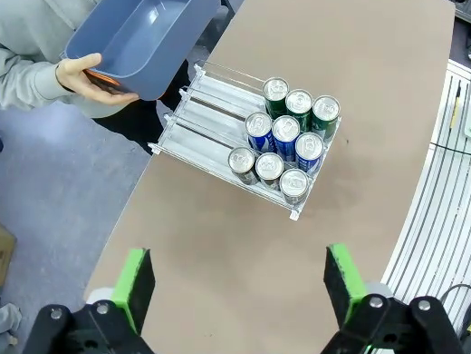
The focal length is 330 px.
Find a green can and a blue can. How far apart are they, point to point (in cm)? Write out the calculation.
Green can: at (325, 107), depth ≈ 58.9 cm
Blue can: at (259, 122), depth ≈ 60.3 cm
Difference across the image ≈ 12.6 cm
Depth difference = 60.3 − 58.9 = 1.4 cm
Total distance = √(difference across the image² + depth difference²) = √(12.6² + 1.4²) = 12.7 cm
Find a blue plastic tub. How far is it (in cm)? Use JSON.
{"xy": [144, 27], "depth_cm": 62.6}
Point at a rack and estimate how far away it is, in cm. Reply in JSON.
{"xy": [205, 129], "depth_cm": 76.7}
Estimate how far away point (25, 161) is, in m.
1.928
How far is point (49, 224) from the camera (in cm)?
174.5
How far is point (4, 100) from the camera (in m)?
0.551
